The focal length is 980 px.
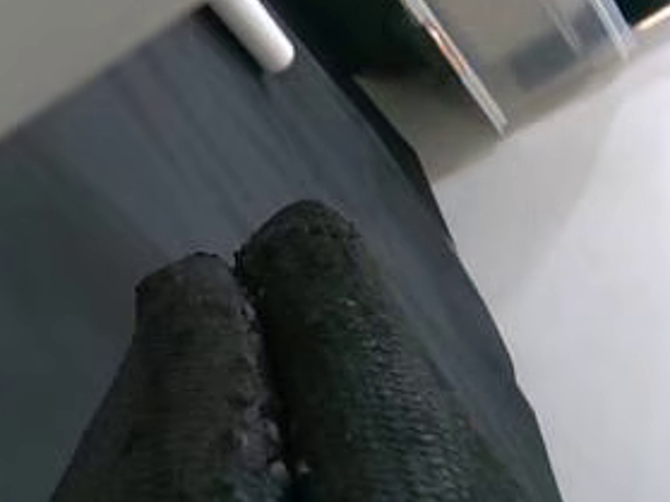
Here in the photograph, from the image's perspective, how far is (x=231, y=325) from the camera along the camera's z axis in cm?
7.5

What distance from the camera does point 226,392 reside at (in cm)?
6.7

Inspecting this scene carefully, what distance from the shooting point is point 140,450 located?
0.064 meters

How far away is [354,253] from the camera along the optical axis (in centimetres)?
8.8
